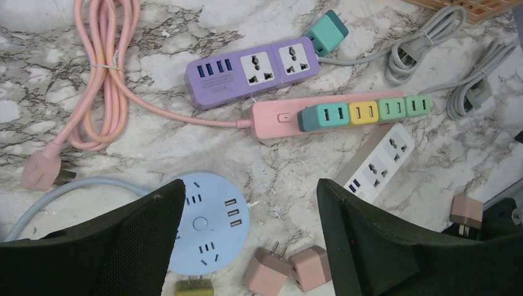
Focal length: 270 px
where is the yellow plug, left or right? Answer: right
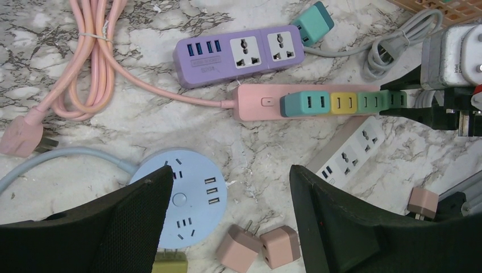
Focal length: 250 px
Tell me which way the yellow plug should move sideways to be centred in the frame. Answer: left
